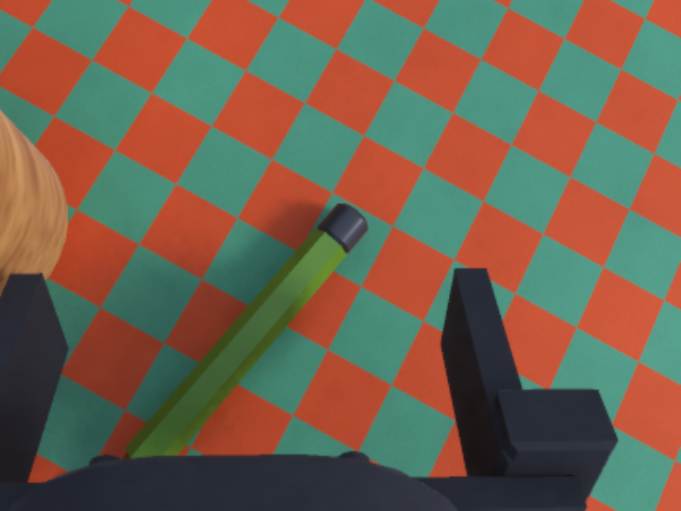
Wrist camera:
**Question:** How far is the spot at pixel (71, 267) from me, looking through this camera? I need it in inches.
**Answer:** about 6.6 inches

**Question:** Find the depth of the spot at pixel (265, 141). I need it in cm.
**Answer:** about 18.0 centimetres

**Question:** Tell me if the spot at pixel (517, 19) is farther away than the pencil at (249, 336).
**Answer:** yes

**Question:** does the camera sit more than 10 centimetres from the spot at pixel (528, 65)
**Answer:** yes

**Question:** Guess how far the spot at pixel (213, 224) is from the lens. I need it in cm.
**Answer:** about 17.4 centimetres

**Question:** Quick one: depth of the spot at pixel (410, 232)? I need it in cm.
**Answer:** about 18.1 centimetres

